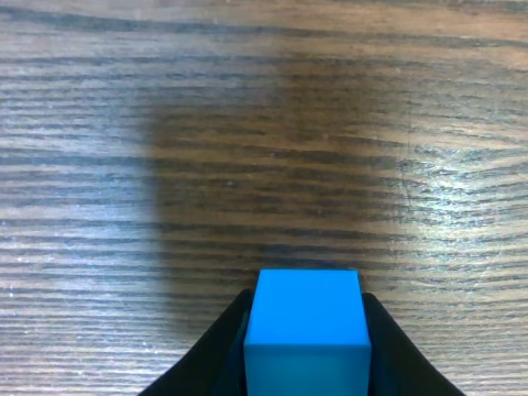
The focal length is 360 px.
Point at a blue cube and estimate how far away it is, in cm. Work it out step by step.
Pixel: (308, 342)
Edge pixels: (246, 332), (367, 332)
Size in pixels = 367 - 246 = 121 px
Actual size ≈ 2.4 cm
Depth = focal length * actual size / size in pixels = 360 * 2.4 / 121 = 7.1 cm
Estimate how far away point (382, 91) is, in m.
0.078
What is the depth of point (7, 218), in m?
0.090
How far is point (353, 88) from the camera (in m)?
0.078
